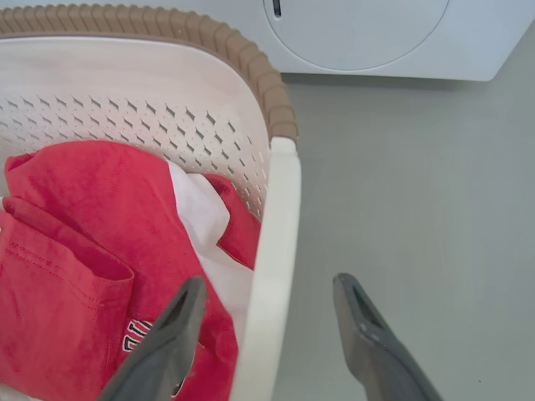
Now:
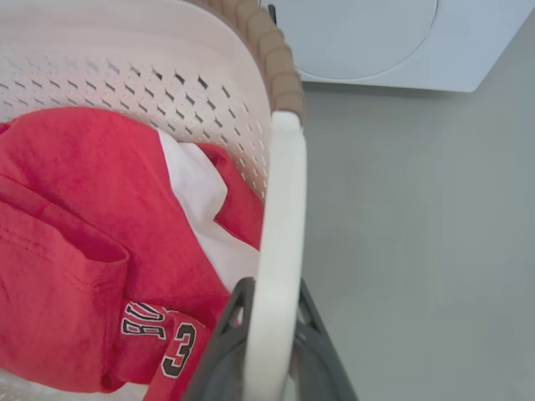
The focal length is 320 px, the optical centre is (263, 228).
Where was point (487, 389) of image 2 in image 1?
[486, 392]
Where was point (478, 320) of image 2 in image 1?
[475, 324]
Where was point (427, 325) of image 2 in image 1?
[426, 330]
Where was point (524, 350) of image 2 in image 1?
[521, 353]
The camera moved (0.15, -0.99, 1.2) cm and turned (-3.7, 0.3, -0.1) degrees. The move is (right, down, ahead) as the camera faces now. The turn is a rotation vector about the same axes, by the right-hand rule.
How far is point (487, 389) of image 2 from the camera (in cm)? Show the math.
In image 1: (486, 392)
Lens distortion: too large to triangulate
Depth ≈ 21.3 cm
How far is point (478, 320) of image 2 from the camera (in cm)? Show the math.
In image 1: (475, 324)
Lens distortion: small
With the camera's turn undone = (475, 324) rotated by (3.7, -0.3, 0.1) degrees = (469, 302)
Disparity in y = 302 − 320 = -18 px
Pixels from centre = 302 − 228 = 74 px
Depth = (focal length × move down − pixels from centre × move ahead) ÷ disparity = (320 × (-0.99) − 74 × 1.2) ÷ (-18) = (-316.8 − 88.8) ÷ (-18) = -405.6 ÷ (-18) = 22.5 cm
